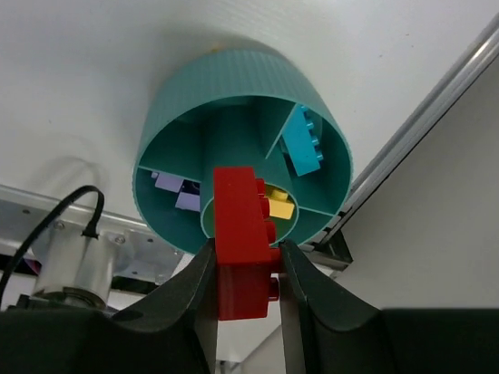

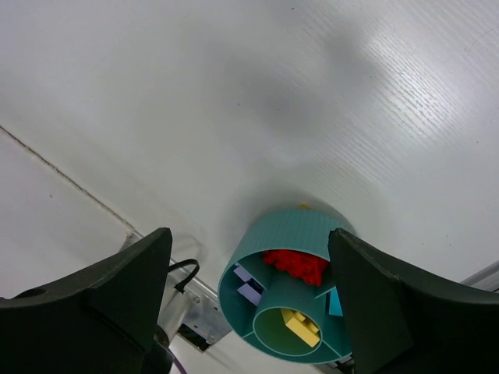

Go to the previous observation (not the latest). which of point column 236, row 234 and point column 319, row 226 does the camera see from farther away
I think point column 319, row 226.

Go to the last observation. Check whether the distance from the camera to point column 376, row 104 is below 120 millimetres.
No

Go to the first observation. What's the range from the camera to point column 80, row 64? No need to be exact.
Its depth is about 267 millimetres.

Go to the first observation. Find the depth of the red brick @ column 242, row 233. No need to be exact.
137 millimetres.

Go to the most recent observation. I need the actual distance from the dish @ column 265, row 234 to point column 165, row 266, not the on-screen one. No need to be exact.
It comes to 161 millimetres.

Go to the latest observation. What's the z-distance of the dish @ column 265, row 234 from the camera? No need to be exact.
Approximately 292 millimetres.

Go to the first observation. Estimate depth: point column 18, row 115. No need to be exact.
It's about 287 millimetres away.

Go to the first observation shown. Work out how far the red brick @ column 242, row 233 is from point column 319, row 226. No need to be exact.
About 152 millimetres, straight-line.

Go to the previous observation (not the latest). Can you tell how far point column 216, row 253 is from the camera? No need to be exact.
That's 122 millimetres.

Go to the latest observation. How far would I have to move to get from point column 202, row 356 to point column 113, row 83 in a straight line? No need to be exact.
About 436 millimetres apart.

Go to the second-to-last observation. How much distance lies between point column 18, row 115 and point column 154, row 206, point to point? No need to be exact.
Just about 137 millimetres.

